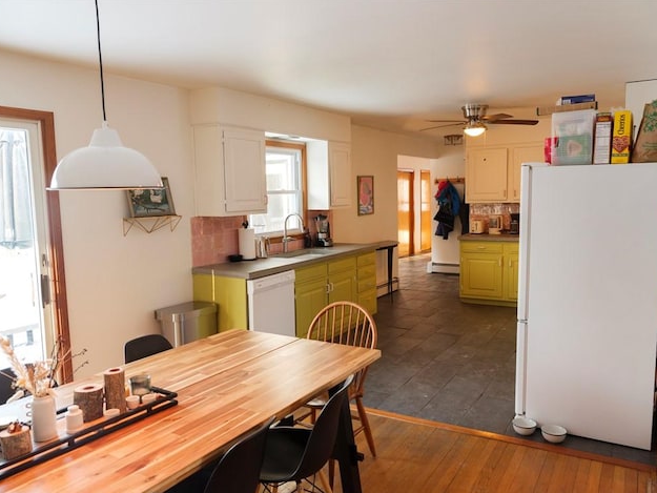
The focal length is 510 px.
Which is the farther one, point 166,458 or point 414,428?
point 414,428

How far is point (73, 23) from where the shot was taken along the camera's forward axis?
2551mm

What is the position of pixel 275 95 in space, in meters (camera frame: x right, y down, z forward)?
(-0.47, -1.35, 4.53)

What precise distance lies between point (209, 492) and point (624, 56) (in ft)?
12.1

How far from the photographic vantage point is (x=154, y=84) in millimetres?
3962

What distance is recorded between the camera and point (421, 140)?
8.47 m

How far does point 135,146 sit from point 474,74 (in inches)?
104

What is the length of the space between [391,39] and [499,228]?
4848mm

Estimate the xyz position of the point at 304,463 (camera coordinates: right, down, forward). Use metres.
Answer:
(-0.09, 0.80, 1.87)

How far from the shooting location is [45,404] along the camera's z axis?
164cm

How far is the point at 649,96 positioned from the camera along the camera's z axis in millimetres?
4209

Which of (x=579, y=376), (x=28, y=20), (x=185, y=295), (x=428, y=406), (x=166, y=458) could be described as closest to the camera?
(x=166, y=458)

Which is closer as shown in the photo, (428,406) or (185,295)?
(428,406)

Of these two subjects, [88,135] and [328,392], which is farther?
[88,135]

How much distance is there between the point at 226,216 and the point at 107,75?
1.39 meters

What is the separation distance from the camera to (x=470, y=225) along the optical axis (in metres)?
7.39

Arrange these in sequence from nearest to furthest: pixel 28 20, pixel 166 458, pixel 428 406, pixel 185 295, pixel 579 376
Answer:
pixel 166 458
pixel 28 20
pixel 579 376
pixel 428 406
pixel 185 295

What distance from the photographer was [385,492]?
8.39ft

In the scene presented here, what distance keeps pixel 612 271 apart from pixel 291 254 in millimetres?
3181

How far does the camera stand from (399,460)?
2846mm

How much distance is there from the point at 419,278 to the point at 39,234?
6499 millimetres

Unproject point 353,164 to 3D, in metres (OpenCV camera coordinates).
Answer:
(0.33, -1.07, 6.64)

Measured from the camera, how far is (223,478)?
5.03 ft
